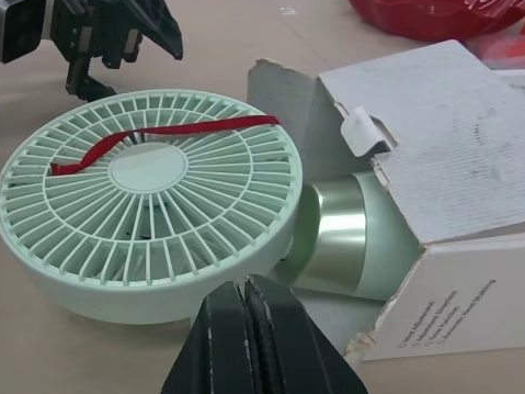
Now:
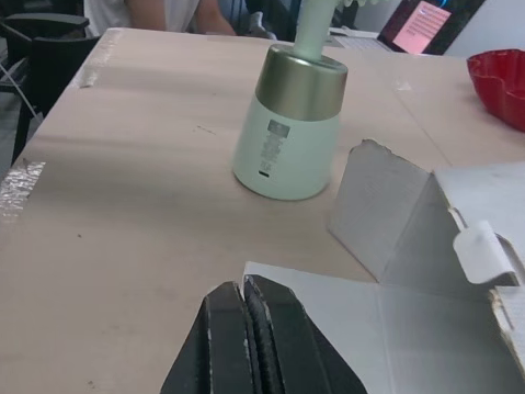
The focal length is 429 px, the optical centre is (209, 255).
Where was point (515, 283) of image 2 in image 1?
[387, 149]
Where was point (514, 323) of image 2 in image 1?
[389, 177]
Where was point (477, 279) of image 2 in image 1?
[360, 152]
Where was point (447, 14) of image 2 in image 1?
out of view
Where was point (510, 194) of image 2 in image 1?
[378, 84]
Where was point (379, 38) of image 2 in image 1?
out of view
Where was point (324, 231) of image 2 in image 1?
hidden
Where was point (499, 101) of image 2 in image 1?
[372, 10]
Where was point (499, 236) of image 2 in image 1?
[371, 116]
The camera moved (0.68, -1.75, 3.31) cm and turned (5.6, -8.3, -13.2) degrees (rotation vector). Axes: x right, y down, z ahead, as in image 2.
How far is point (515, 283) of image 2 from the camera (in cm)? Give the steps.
Same point in image 1: (387, 149)
Lens distortion: too large to triangulate
Depth ≈ 15.4 cm
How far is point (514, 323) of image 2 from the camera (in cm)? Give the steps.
Same point in image 1: (389, 177)
Lens distortion: small
Without the rotation = (389, 177) rotated by (-5.6, 8.3, 13.2) degrees = (474, 268)
Disparity in y = 268 - 323 = -55 px
Pixels from centre = 268 - 255 = 13 px
Depth = (focal length × move down - pixels from centre × move ahead) / disparity = (429 × (-1.75) - 13 × 3.31) / (-55) = (-750.75 - 43.03) / (-55) = -793.78 / (-55) = 14.4 cm
